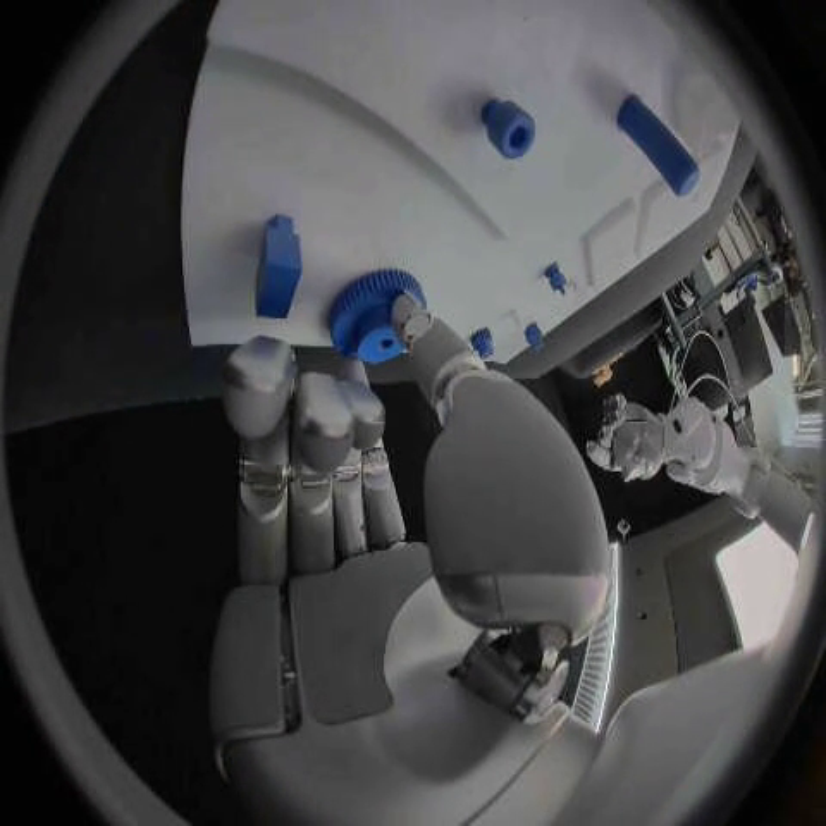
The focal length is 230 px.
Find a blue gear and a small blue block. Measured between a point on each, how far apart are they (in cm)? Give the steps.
Blue gear: at (363, 317), depth ~ 12.0 cm
Small blue block: at (276, 265), depth ~ 5.8 cm
Offset in the image plane ~ 1.7 cm
Depth offset = 12.0 - 5.8 = 6.2 cm
Total distance = sqrt(offset in the image plane**2 + depth offset**2) = sqrt(1.7**2 + 6.2**2) = 6.4 cm
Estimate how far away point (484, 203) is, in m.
0.082
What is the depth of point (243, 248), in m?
0.069
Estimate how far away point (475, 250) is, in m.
0.120
